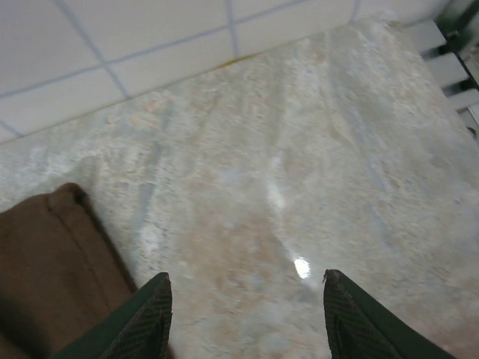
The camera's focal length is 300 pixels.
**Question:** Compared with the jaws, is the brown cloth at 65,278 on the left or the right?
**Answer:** I'd say left.

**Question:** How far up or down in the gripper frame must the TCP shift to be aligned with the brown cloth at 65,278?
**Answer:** Move the gripper 4.5 centimetres down.

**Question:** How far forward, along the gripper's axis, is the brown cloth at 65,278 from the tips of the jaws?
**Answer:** 4.9 centimetres forward.

